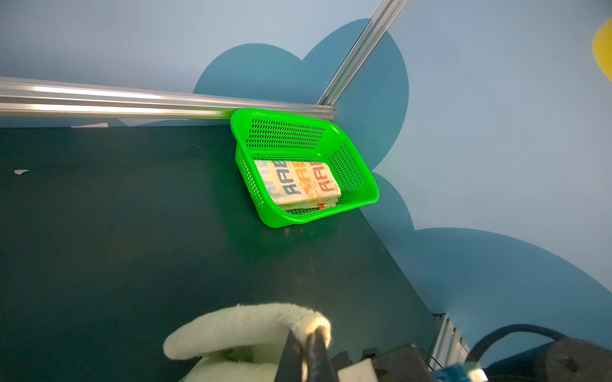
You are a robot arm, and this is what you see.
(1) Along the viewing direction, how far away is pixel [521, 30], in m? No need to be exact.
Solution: 0.42
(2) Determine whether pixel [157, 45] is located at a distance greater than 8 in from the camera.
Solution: Yes
